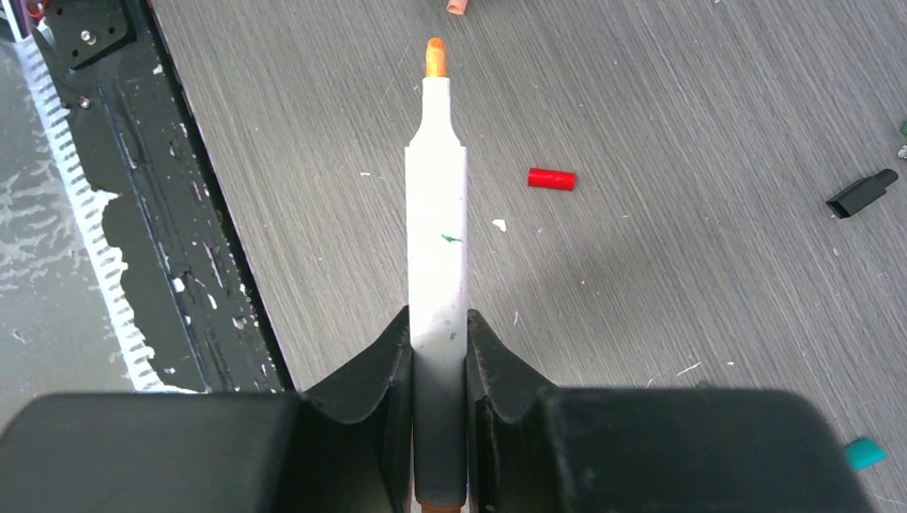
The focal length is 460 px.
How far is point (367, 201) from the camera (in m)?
0.340
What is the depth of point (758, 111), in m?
0.286
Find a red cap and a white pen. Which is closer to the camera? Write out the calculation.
Red cap: pixel (546, 179), depth ≈ 30.4 cm
White pen: pixel (435, 152), depth ≈ 9.2 cm
Compare the depths: 9.2 < 30.4
Closer: white pen
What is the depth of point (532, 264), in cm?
31.5
